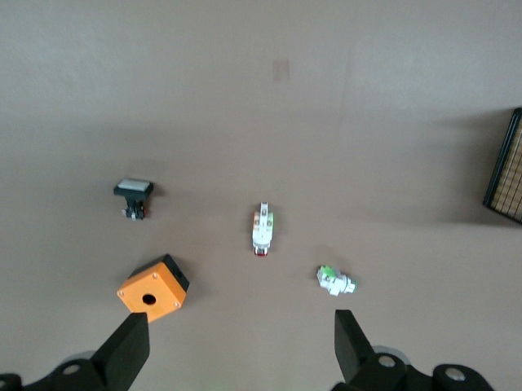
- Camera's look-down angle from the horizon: 72 deg
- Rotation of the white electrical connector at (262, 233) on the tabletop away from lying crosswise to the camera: 84 deg
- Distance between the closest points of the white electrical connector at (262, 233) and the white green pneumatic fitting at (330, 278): 96 mm
